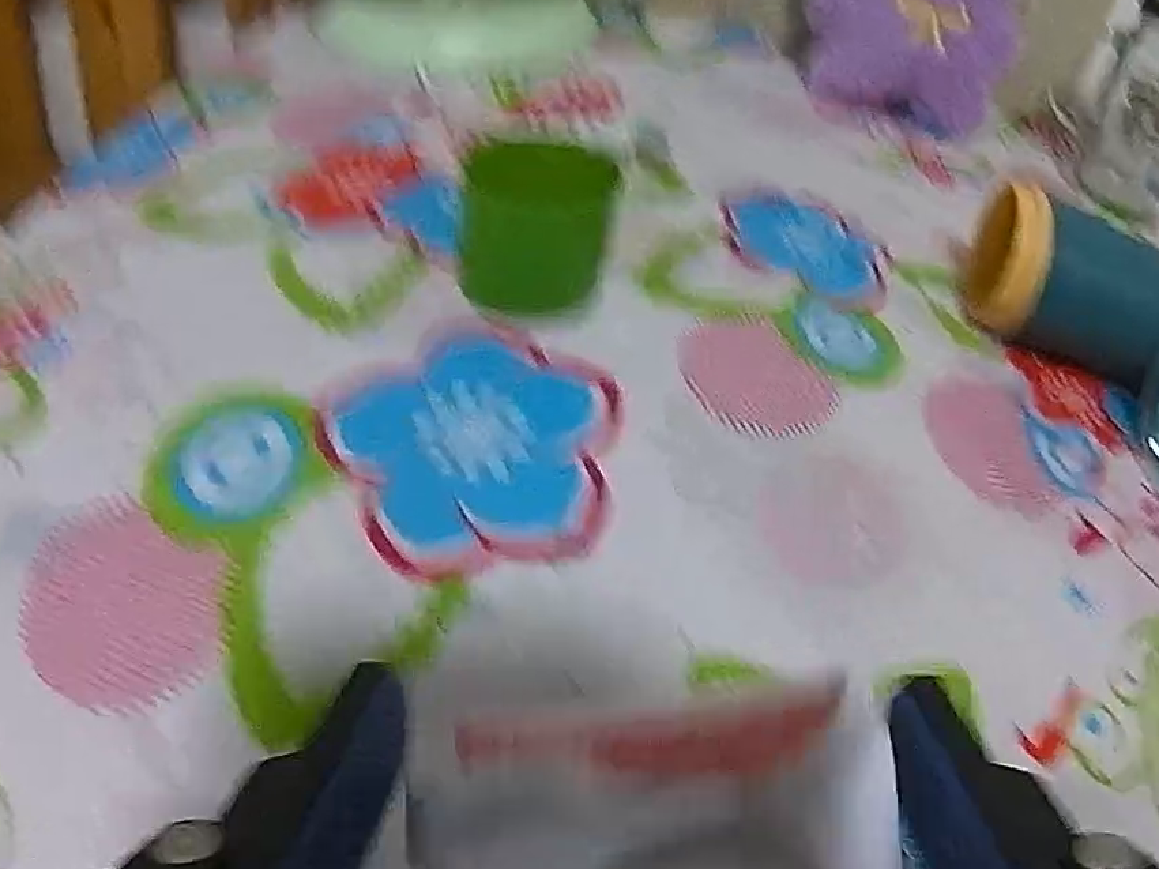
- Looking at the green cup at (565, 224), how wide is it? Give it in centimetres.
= 4.6
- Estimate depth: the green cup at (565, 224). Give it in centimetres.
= 24.6
